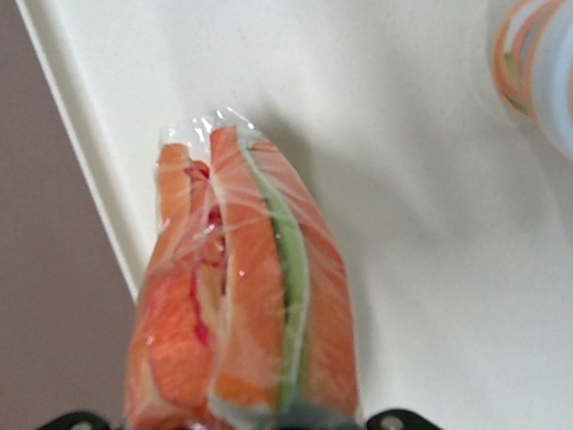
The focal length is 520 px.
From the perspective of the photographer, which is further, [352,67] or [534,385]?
[534,385]

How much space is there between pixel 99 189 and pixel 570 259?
0.675 ft

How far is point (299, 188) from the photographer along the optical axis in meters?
0.158

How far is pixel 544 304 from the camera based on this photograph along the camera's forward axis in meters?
0.222

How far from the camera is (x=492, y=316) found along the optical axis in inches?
9.00

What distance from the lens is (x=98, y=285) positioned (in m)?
0.263

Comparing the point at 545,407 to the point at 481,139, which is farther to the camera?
the point at 545,407

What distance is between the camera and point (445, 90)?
0.652 ft

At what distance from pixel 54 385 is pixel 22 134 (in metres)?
0.143

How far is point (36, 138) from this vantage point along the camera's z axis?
24.0cm

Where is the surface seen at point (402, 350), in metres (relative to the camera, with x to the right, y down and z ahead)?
(0.054, 0.063, 0.243)

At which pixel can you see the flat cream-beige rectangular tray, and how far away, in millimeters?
(255,0), 199 millimeters

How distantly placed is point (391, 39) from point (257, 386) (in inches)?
5.64

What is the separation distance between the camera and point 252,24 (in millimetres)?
203

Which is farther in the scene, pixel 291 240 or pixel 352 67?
pixel 352 67

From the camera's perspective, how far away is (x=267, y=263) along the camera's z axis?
0.125 metres

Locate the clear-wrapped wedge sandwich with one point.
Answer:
(241, 295)

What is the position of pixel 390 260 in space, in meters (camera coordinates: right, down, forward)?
(0.046, 0.020, 0.228)

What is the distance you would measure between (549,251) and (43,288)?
0.243 m
